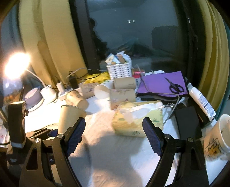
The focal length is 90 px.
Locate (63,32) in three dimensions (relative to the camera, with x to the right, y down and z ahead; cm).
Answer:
(-24.6, -29.6, 29.8)

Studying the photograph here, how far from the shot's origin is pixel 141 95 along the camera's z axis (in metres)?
0.299

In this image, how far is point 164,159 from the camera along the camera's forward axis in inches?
1.72

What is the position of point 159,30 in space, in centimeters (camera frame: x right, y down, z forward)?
(33.6, -46.9, 46.6)

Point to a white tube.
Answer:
(201, 100)

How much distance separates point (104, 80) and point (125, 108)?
0.234 meters

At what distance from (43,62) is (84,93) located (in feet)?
1.050

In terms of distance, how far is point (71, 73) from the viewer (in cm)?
40.4

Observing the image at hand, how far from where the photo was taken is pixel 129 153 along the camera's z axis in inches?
6.60

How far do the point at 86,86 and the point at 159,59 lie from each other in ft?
1.909

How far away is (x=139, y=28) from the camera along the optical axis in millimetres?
440

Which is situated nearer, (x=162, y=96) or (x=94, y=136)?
(x=94, y=136)

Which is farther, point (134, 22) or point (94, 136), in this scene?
point (134, 22)

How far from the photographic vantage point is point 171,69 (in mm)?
669

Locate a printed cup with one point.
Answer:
(217, 138)

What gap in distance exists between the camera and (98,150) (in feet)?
0.612

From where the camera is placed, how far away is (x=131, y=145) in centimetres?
18.4

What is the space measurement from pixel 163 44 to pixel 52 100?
85.6 cm

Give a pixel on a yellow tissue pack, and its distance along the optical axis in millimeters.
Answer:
[136,119], 182 millimeters

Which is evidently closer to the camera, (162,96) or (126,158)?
(126,158)

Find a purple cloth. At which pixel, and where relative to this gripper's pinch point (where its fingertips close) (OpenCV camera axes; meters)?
(162, 85), offset (0.188, -0.071, 0.177)

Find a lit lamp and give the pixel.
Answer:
(15, 64)
